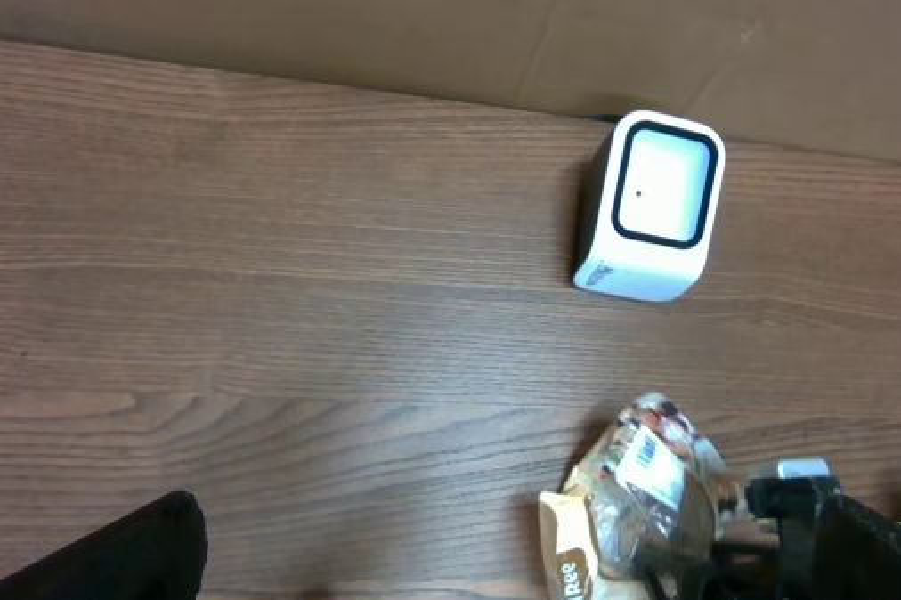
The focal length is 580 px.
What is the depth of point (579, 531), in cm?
39.2
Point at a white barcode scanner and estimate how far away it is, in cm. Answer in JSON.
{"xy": [659, 161], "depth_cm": 41.6}
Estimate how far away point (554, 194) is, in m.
0.485
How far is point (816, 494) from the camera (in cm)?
30.9
